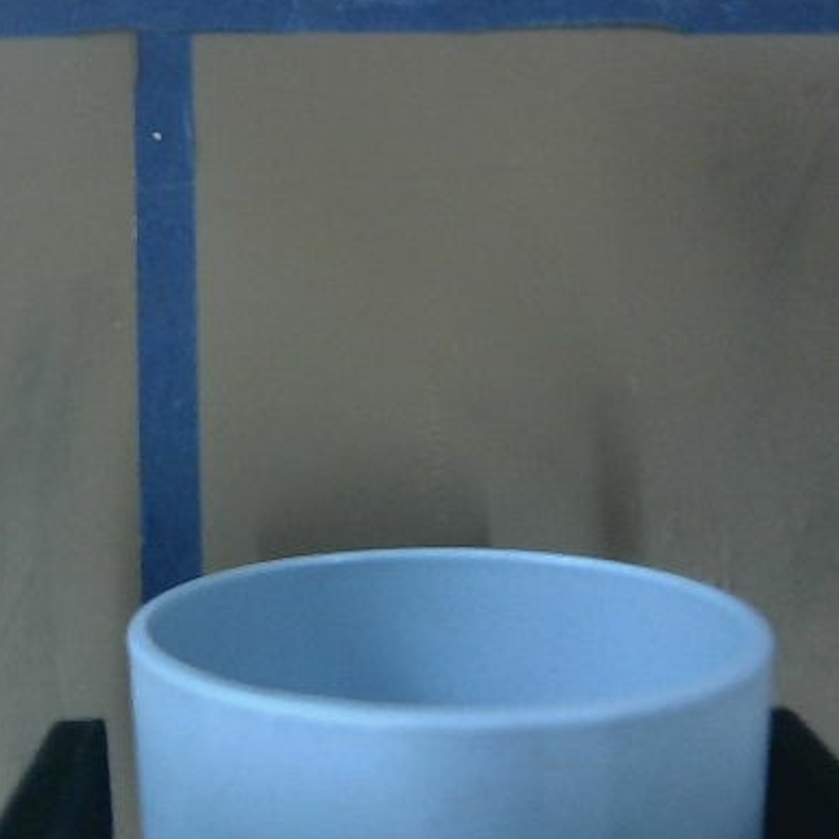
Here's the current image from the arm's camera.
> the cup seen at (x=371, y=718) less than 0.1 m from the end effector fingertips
Yes
